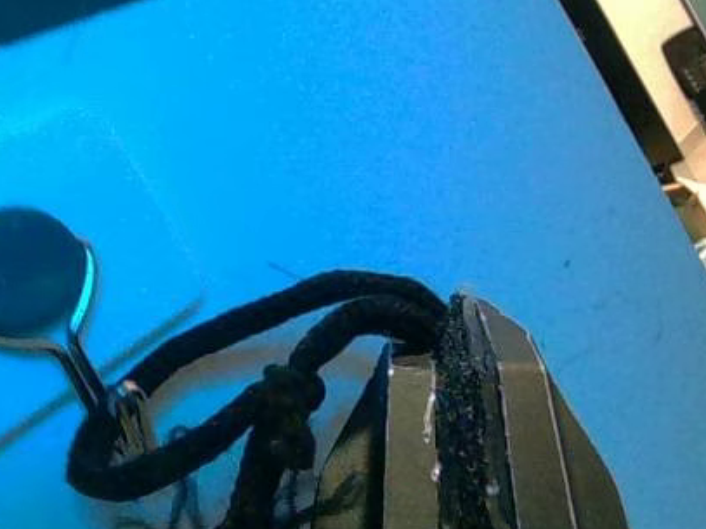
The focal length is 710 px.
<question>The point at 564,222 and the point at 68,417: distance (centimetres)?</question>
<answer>That's roughly 13.3cm.</answer>
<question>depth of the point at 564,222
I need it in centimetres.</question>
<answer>About 18.7cm from the camera.</answer>
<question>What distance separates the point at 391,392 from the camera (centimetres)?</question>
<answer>Looks like 8.7cm.</answer>
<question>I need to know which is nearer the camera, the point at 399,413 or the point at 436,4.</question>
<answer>the point at 399,413</answer>
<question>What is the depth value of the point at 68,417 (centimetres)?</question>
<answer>About 9.9cm from the camera.</answer>
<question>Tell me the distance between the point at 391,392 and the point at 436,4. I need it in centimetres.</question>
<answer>Close to 12.5cm.</answer>
